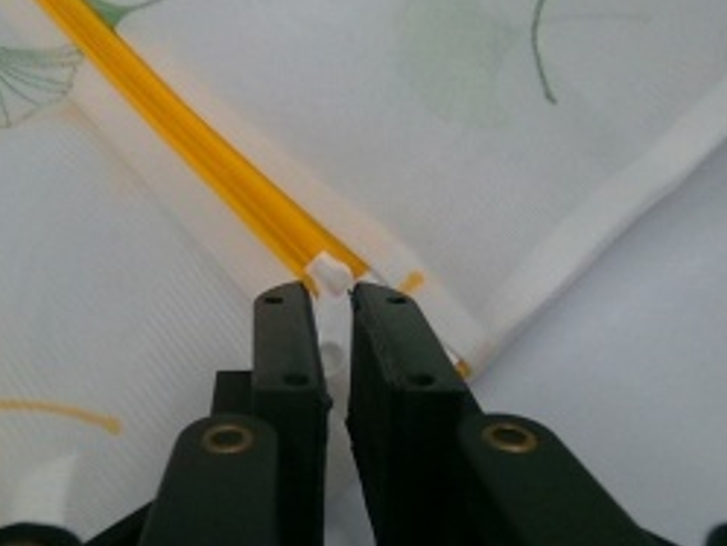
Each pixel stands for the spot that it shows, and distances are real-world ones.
The Euclidean distance from the spot at pixel (710,258) to the spot at pixel (573,407) measures 6 centimeters.
Between the spot at pixel (21,1) and the spot at pixel (573,407), the lens is nearest to the spot at pixel (573,407).
Comparing the spot at pixel (506,348) and the spot at pixel (710,258), the smaller distance from the camera belongs to the spot at pixel (506,348).
The range from the camera to the spot at pixel (544,217) is 16 centimeters.
The nearer to the camera, of the spot at pixel (337,518) and the spot at pixel (59,59), is the spot at pixel (337,518).
